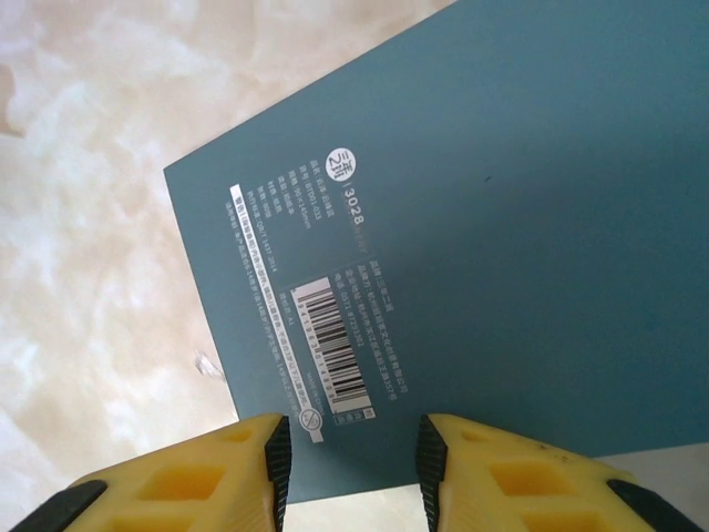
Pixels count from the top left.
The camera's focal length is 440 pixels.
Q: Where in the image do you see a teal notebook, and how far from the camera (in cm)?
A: (500,223), 9.0cm
